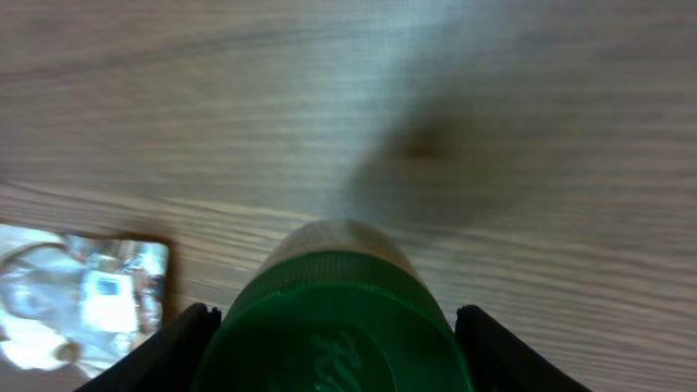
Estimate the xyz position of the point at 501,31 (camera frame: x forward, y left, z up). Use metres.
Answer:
(0.179, -0.080, 0.084)

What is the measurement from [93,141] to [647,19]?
0.341m

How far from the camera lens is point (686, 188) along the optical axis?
0.186 meters

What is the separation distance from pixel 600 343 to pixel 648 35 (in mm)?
184

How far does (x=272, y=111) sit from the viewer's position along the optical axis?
0.719ft

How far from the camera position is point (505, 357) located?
0.068m

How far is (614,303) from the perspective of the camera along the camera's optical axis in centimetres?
21.6

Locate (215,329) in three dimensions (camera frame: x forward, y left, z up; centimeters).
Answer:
(9.4, 3.5, -3.6)

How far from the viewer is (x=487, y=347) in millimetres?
74

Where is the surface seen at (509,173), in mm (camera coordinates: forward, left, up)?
(203, -94, 12)

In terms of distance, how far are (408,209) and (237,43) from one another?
14.5 cm

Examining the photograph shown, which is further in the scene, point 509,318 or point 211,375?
point 509,318

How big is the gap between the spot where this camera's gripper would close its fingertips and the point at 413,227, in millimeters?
139

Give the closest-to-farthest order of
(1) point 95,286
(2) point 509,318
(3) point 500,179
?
1. (3) point 500,179
2. (2) point 509,318
3. (1) point 95,286

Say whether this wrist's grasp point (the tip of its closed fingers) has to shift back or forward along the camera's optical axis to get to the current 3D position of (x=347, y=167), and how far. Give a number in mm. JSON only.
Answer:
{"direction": "forward", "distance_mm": 127}

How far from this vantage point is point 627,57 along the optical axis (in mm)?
172

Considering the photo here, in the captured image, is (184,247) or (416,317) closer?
(416,317)

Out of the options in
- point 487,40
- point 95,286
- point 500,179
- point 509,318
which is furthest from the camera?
point 95,286

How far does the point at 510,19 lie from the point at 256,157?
0.165 metres

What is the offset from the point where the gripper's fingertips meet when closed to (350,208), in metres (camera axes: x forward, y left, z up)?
(0.136, -0.003, 0.026)

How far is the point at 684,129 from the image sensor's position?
177mm

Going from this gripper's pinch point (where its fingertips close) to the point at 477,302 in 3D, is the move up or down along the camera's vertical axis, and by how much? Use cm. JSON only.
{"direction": "down", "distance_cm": 3.7}

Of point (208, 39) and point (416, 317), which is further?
point (208, 39)

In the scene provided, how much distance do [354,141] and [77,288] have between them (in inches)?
9.58

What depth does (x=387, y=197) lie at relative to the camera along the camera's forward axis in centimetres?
22.3

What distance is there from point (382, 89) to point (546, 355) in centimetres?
20.9

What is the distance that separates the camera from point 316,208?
0.775 feet
